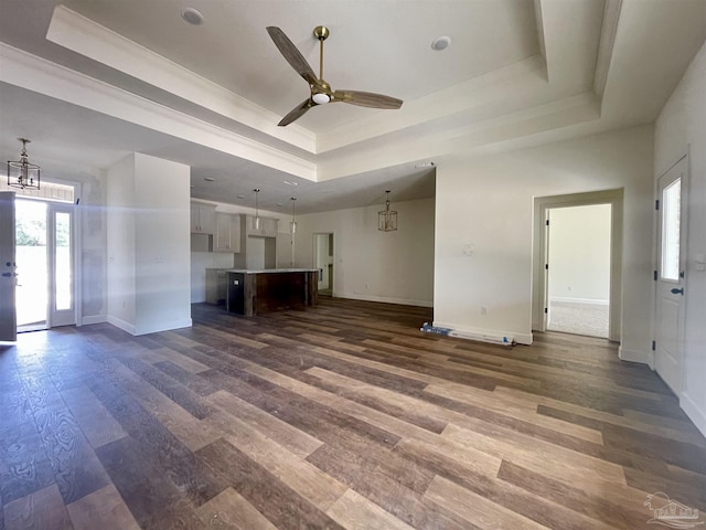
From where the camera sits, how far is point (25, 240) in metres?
4.48

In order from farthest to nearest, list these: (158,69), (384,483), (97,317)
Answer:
(97,317) → (158,69) → (384,483)

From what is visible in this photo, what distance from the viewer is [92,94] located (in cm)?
284

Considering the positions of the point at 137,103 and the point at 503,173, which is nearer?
the point at 137,103

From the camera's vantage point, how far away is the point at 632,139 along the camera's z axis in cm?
323

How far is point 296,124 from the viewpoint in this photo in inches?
167

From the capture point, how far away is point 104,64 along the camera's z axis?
8.45ft

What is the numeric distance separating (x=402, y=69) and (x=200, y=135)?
2692 mm

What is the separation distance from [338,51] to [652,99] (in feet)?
10.2

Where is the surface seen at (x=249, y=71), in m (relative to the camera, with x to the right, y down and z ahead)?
(-1.14, -2.14, 3.07)

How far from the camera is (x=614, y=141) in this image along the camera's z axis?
10.9 ft

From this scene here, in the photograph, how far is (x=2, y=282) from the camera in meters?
3.84

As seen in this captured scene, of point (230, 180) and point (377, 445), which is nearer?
point (377, 445)

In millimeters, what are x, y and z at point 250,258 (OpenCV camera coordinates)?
(-3093, -184, 8406)

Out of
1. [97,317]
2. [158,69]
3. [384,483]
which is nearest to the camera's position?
[384,483]

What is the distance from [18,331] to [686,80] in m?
8.49

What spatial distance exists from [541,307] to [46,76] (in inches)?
266

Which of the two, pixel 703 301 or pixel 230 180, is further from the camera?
pixel 230 180

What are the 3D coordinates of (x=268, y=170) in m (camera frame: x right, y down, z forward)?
(-1.46, -1.63, 4.79)

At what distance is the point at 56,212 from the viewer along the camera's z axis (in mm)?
4633

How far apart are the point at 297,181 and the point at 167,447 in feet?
15.2

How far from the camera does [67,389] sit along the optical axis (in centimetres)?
248

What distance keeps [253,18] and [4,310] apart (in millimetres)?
4969
